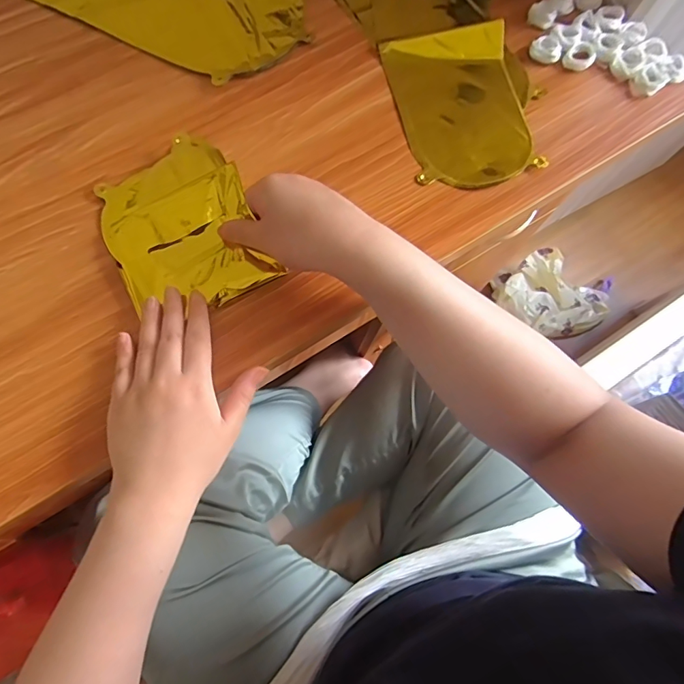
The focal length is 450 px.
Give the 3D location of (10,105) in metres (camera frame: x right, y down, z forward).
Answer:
(-0.320, -0.227, 0.412)

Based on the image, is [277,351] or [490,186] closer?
[277,351]

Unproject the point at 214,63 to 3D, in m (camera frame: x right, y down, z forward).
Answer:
(-0.128, -0.272, 0.447)

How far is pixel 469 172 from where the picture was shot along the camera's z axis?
44.5cm

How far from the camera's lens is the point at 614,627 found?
0.765ft

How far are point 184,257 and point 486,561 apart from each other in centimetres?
44.2

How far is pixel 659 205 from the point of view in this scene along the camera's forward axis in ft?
4.799

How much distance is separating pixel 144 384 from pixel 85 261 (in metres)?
0.139

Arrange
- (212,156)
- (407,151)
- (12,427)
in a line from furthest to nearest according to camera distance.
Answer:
(407,151)
(212,156)
(12,427)

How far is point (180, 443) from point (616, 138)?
1.609 ft

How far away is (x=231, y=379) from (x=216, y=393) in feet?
0.055

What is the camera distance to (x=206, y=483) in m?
0.310

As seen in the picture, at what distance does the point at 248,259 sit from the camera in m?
0.377

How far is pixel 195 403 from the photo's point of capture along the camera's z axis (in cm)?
31.3

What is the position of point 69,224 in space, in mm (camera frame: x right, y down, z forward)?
(-242, -103, 378)

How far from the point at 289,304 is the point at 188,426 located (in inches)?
5.29

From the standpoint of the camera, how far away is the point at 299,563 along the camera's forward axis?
0.510 m

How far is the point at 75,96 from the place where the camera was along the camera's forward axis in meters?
0.427

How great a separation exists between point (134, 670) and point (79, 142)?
0.449 metres

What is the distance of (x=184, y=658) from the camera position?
39.4 cm

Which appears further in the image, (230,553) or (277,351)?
(230,553)

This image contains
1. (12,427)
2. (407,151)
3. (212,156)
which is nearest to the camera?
(12,427)

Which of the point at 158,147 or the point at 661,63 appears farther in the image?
the point at 661,63
